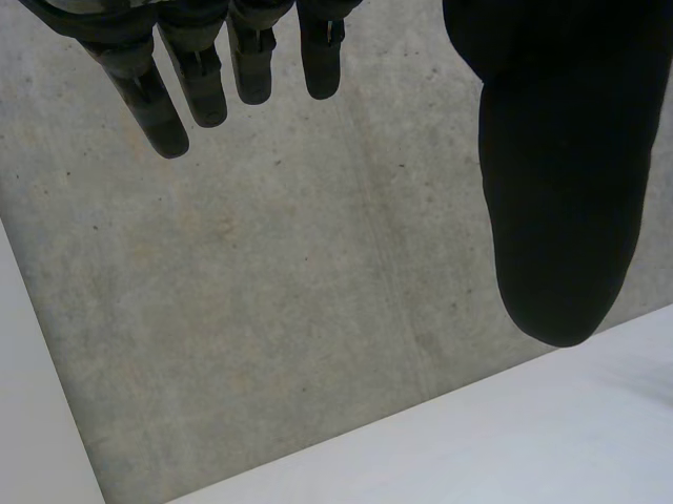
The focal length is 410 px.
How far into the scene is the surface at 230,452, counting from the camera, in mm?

about 703 millimeters

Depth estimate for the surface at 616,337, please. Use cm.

about 77.8 centimeters

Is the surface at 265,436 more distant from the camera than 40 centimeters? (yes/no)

yes

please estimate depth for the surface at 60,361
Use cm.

about 65.4 centimeters

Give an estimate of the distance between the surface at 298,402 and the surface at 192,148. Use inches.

about 18.4 inches

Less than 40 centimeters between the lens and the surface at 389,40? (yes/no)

no

